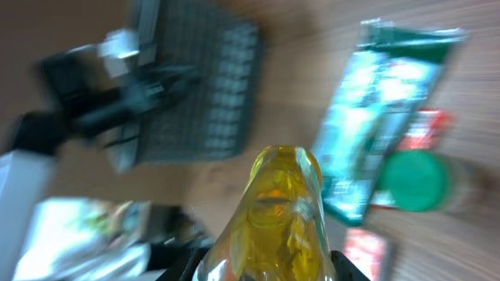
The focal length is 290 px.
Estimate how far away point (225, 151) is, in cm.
71.0
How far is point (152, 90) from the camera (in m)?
0.419
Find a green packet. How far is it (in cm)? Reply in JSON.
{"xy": [395, 68], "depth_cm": 39.8}
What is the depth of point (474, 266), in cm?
31.3
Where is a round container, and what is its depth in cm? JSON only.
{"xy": [430, 181], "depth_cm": 27.8}
